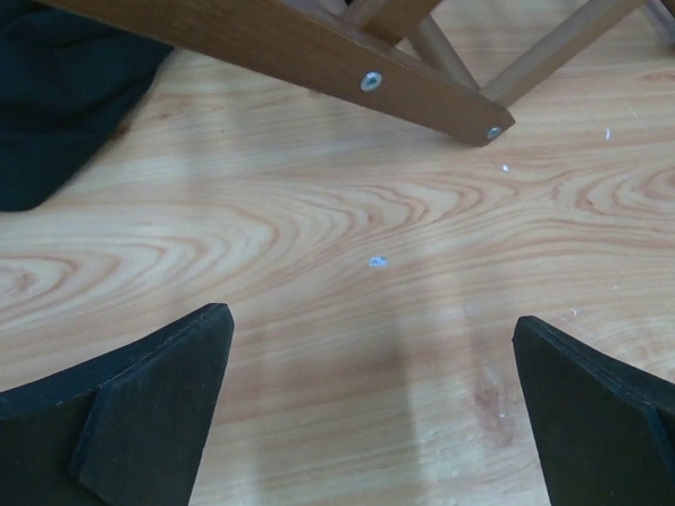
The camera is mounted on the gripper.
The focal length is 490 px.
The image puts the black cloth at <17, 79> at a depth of 7.5 inches.
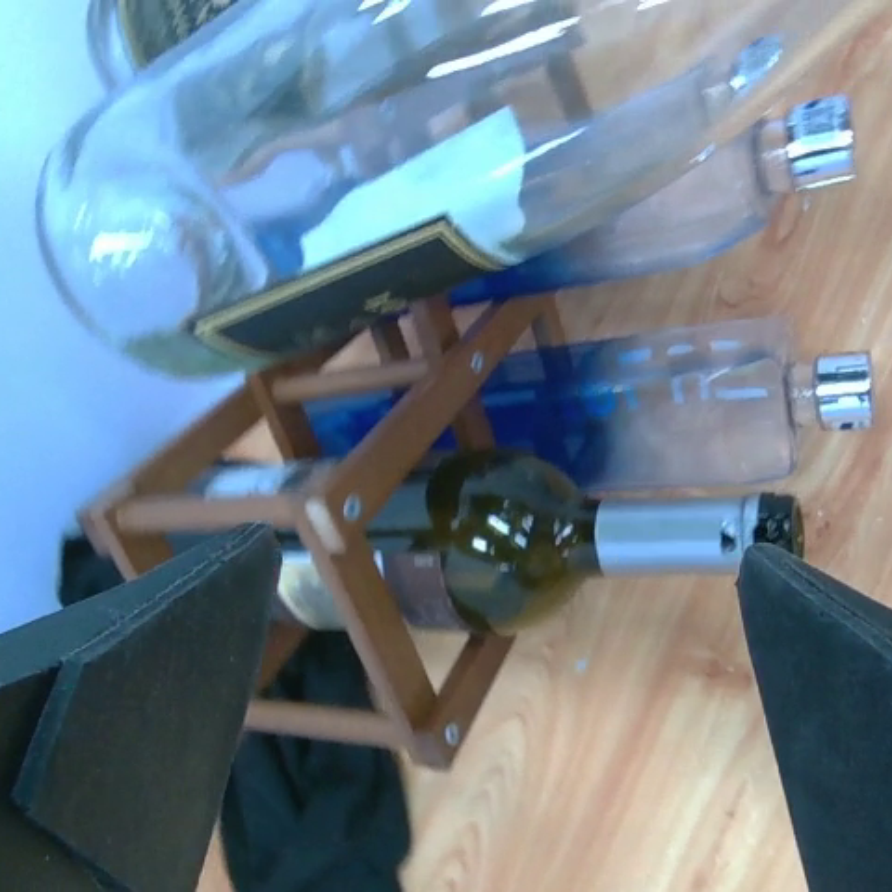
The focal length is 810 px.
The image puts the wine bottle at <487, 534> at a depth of 11.7 inches.
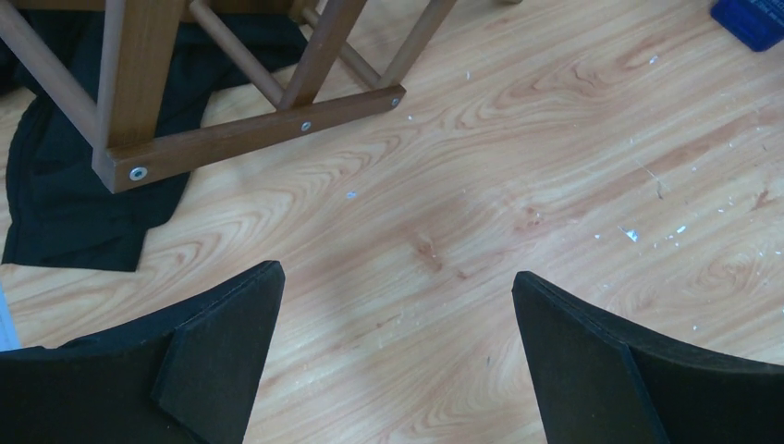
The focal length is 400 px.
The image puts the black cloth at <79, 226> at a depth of 12.3 inches.
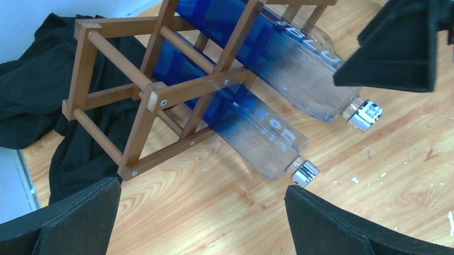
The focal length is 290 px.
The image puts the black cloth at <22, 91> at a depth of 18.4 inches.
